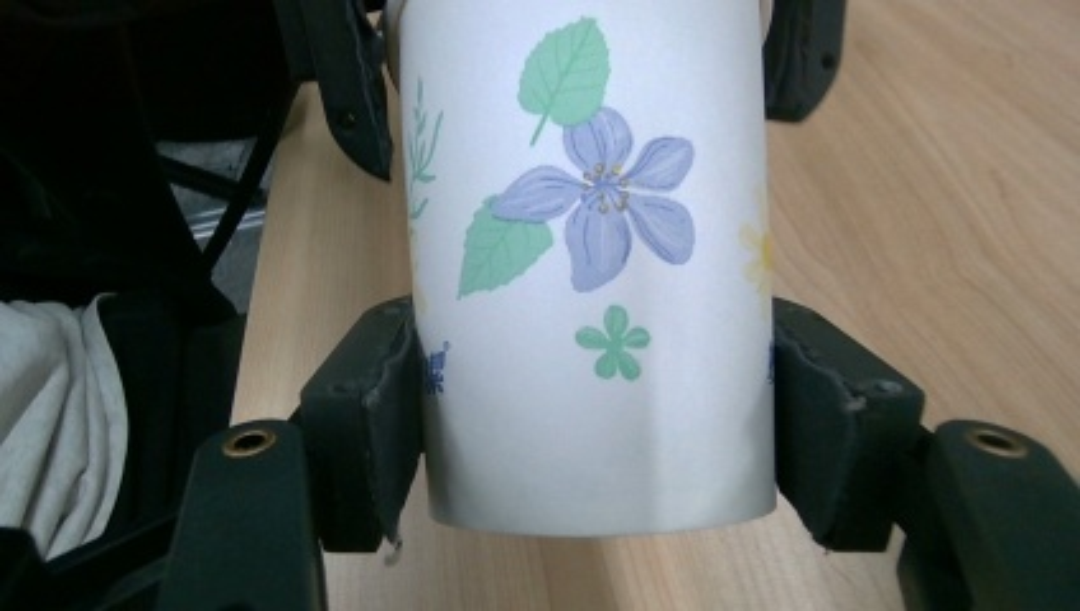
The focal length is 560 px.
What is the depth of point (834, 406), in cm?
6.9
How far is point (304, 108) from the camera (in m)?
0.349
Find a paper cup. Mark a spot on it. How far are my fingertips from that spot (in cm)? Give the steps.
Where the fingertips would meet: at (582, 337), depth ≈ 11.2 cm
Paper cup: at (582, 146), depth ≈ 7.1 cm
Forward = object depth - fingertip depth = 7.1 - 11.2 = -4.1 cm
Right of the fingertips ≈ -0.3 cm
Down from the fingertips ≈ -2.7 cm
Total distance = √(forward² + right² + down²) = √((-4.1)² + (-0.3)² + (-2.7)²) = 4.9 cm
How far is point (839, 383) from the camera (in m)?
0.069
